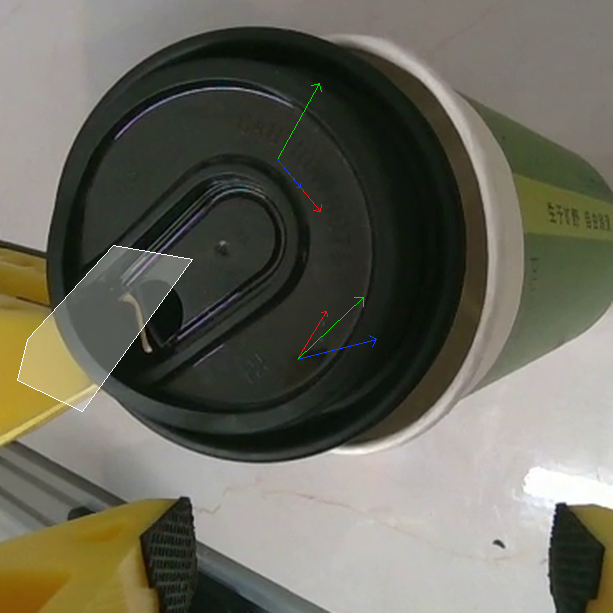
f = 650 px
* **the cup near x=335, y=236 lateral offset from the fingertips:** Left 0.6 centimetres
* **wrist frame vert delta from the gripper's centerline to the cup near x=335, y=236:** Up 3.4 centimetres
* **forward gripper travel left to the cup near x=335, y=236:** 3.0 centimetres
